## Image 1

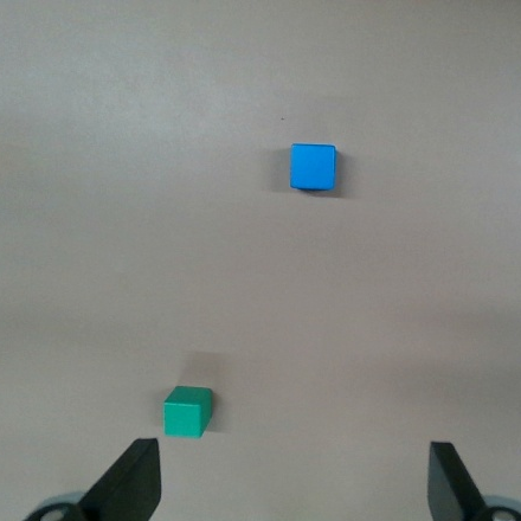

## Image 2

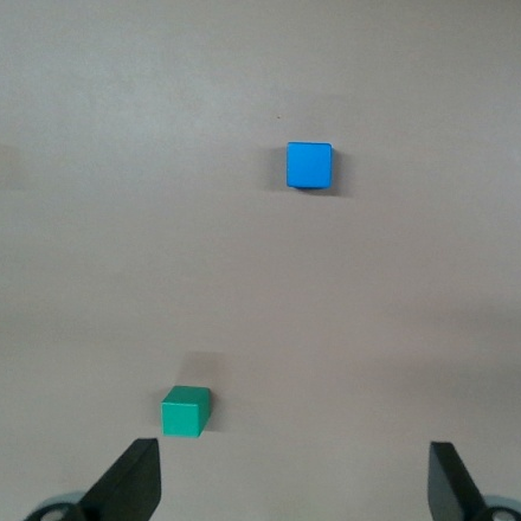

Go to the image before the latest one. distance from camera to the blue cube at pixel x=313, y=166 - 522 mm
